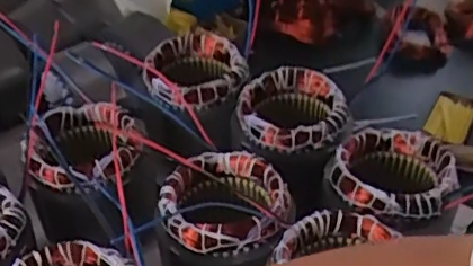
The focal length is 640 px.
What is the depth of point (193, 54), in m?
0.855
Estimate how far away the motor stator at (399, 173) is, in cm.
74.3
